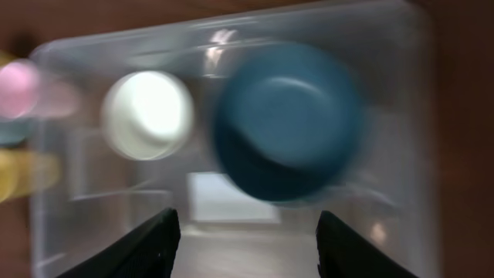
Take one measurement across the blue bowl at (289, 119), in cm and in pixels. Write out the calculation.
Actual size ≈ 16.3 cm
Opposite edges: (227, 83), (347, 164)
Size in the image = √((347 − 227)² + (164 − 83)²) = 145 px
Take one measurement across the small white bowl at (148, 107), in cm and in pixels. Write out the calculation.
Actual size ≈ 12.4 cm
Opposite edges: (147, 71), (147, 159)
Size in the image = 159 − 71 = 88 px
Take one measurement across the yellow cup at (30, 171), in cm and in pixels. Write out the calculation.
Actual size ≈ 6.4 cm
Opposite edges: (30, 151), (30, 193)
Size in the image = 193 − 151 = 42 px
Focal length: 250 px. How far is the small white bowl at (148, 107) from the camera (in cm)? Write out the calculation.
Depth = focal length × actual size / size in the image = 250 × 12.4 / 88 = 35.2 cm
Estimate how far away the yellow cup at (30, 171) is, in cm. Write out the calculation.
Depth = focal length × actual size / size in the image = 250 × 6.4 / 42 = 38.1 cm
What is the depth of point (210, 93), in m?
0.377
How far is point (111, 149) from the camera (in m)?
0.411
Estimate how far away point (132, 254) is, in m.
0.065
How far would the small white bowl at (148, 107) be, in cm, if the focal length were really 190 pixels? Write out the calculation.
Depth = focal length × actual size / size in the image = 190 × 12.4 / 88 = 26.8 cm
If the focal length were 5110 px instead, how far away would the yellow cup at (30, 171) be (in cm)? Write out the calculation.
Depth = focal length × actual size / size in the image = 5110 × 6.4 / 42 = 778.7 cm
